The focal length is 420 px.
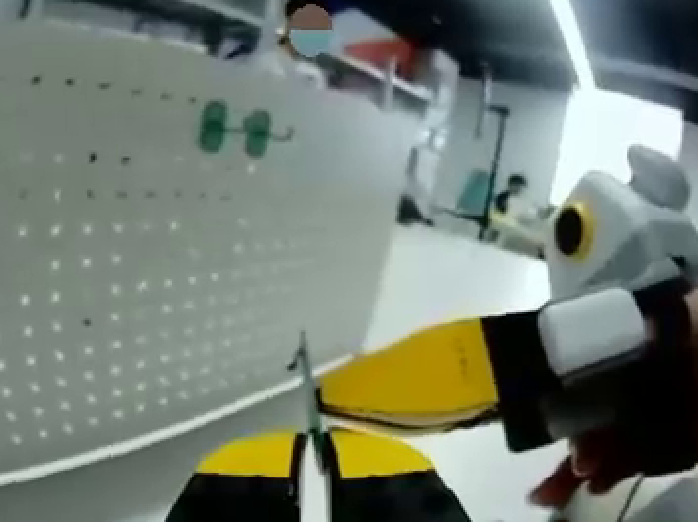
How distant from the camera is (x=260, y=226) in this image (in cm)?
40.9

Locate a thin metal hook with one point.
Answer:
[313,406]

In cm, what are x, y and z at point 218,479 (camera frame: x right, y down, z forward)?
(-2.7, 4.8, 7.9)

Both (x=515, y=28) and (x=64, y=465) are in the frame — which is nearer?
(x=64, y=465)

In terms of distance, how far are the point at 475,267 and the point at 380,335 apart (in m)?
0.81

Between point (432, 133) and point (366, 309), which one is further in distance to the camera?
point (432, 133)

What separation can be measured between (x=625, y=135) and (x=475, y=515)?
5.04 metres

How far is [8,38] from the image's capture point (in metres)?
0.17

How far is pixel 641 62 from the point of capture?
3.43 metres

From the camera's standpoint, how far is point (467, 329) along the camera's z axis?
113 mm

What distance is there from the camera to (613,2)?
8.494ft

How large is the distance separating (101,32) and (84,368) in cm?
26.4

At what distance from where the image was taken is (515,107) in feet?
15.48

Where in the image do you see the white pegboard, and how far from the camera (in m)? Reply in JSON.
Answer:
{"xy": [64, 244], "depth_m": 0.251}

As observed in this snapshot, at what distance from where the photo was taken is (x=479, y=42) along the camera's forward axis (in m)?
4.36

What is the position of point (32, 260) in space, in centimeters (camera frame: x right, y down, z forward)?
(-21.9, 0.3, 23.3)

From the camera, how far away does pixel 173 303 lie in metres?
0.35

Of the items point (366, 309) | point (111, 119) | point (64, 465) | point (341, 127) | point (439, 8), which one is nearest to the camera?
point (111, 119)

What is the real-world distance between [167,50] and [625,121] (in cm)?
522.0
